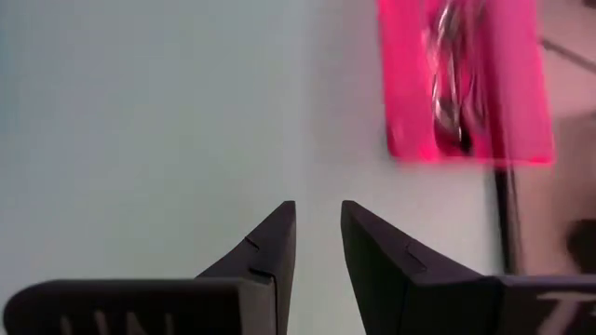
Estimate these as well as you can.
Question: How much farther forward along the gripper's axis is the pink tray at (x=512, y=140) than the fingertips? Round it.
Answer: Around 26 centimetres

Question: left or right to line up w/ the pink tray?
Answer: Right

